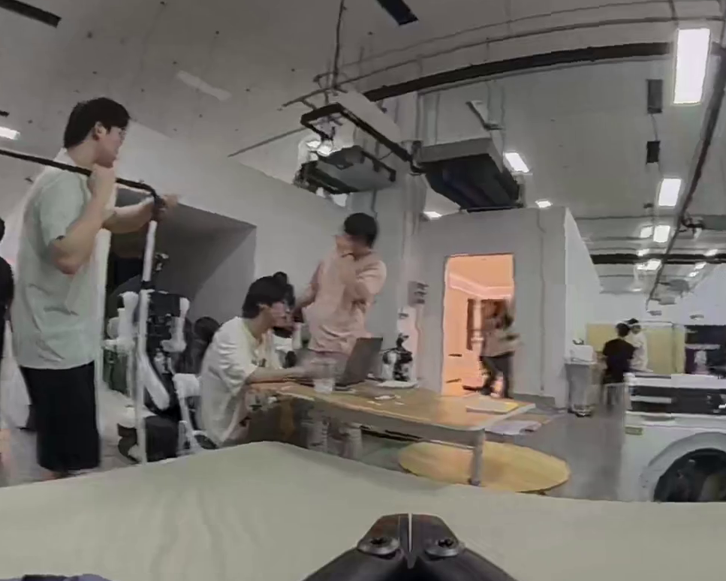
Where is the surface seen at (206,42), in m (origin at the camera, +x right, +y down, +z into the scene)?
(-2.426, -3.771, 5.589)

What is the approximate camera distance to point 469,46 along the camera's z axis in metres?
5.239

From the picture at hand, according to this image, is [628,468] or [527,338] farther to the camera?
[527,338]

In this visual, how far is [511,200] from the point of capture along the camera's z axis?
623.4 centimetres

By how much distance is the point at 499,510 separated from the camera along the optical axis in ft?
2.840

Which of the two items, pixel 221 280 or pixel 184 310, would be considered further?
pixel 221 280

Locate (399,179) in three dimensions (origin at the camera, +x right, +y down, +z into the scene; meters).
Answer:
(0.561, -1.778, 6.656)

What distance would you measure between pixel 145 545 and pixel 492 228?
6.479 meters

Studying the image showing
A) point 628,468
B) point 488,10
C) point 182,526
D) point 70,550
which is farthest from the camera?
point 488,10

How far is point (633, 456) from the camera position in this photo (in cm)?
108.3

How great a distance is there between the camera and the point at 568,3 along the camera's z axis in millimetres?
4126

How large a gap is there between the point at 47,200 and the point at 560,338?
6.081m

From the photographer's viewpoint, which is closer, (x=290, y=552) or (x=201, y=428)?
(x=290, y=552)

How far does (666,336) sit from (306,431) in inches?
260.68

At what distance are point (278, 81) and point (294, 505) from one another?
713.5cm

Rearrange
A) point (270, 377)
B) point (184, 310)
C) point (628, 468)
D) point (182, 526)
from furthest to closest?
point (184, 310)
point (270, 377)
point (628, 468)
point (182, 526)

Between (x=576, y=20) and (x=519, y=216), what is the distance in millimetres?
3050

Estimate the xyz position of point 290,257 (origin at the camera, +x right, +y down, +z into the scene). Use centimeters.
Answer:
(-98.3, -46.1, 578.5)

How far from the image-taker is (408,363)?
163.32 inches

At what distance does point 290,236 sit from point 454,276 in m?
2.651

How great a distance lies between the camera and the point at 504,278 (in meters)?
6.426

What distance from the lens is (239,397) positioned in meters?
1.800

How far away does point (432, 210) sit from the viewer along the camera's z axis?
23.013 feet
